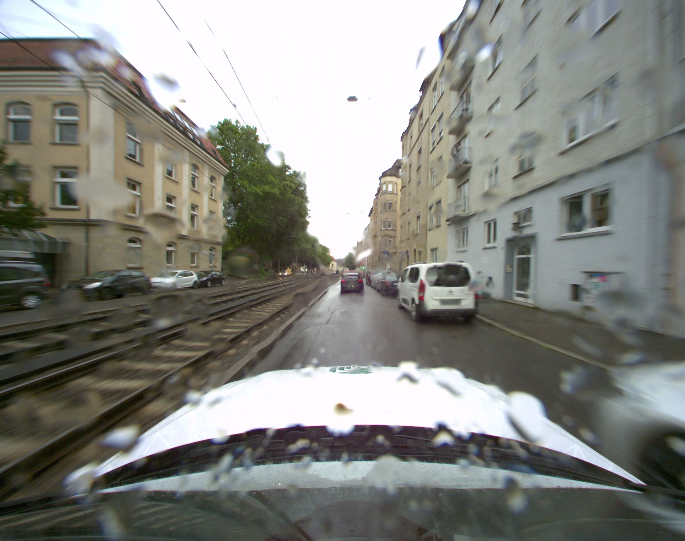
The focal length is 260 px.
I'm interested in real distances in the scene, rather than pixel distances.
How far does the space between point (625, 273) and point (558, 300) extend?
2.18 m

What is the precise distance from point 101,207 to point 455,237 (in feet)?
75.6

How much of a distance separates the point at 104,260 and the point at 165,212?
7.30m

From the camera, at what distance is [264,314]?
9150 mm

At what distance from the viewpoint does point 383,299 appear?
43.3 ft

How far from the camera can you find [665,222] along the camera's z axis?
538 cm

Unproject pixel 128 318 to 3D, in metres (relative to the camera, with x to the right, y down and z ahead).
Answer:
(-6.73, 1.50, 7.90)

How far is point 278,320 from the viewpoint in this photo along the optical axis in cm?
796

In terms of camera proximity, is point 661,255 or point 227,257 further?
point 227,257

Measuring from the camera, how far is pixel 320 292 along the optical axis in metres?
16.9

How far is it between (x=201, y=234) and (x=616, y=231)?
3186 centimetres

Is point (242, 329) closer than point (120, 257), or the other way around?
point (242, 329)

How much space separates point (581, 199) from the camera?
8.03 metres

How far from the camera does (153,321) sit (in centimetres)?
712

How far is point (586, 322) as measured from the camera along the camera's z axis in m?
6.74

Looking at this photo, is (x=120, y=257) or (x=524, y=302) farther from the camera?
(x=120, y=257)

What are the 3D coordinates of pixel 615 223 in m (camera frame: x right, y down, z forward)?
(6.80, -1.13, 6.49)

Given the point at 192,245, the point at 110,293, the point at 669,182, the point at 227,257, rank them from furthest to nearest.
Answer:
the point at 227,257
the point at 192,245
the point at 110,293
the point at 669,182

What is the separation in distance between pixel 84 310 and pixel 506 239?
16137 mm

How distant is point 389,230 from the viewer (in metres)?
46.9

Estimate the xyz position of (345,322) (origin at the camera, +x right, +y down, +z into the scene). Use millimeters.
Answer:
(-64, 1537, 7388)

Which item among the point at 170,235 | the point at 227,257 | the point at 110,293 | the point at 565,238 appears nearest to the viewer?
the point at 565,238

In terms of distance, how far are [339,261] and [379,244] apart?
10.4 metres
